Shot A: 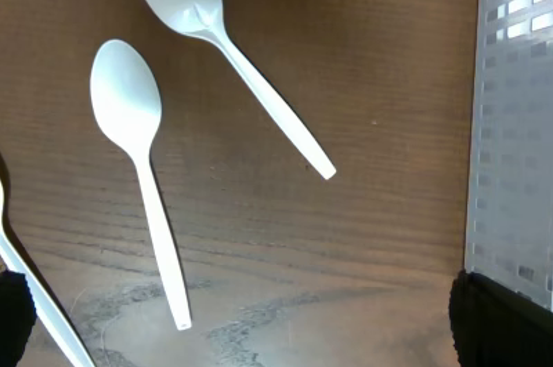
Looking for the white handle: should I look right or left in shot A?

left

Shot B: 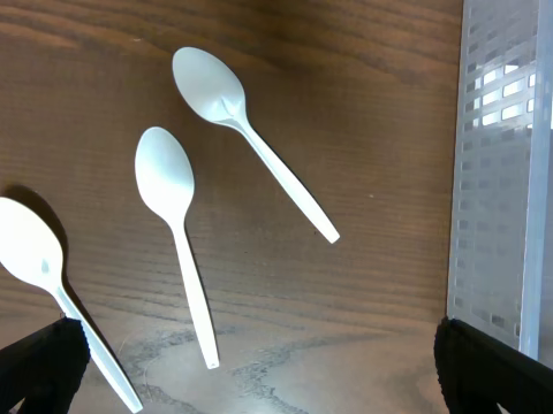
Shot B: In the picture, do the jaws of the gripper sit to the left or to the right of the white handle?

right

